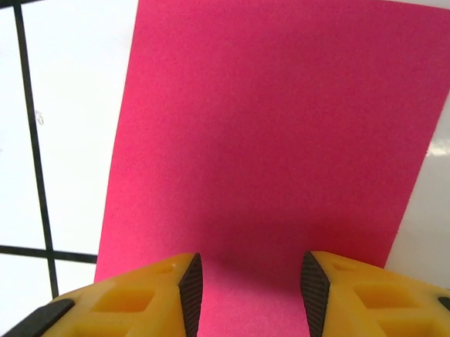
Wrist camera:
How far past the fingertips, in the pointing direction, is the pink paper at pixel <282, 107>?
0.018 meters
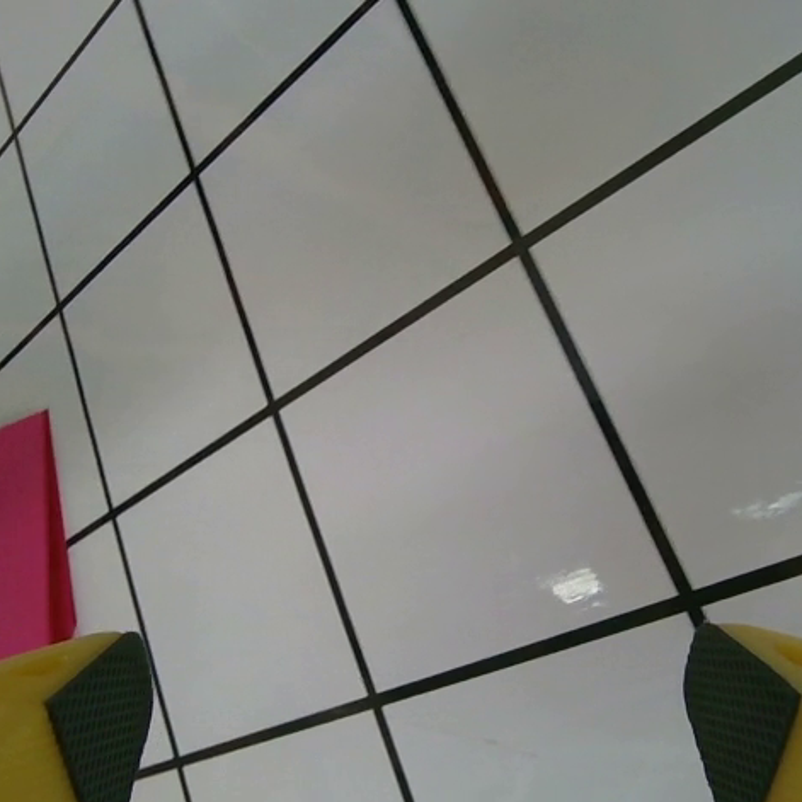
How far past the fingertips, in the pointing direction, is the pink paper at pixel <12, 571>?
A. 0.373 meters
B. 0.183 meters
B
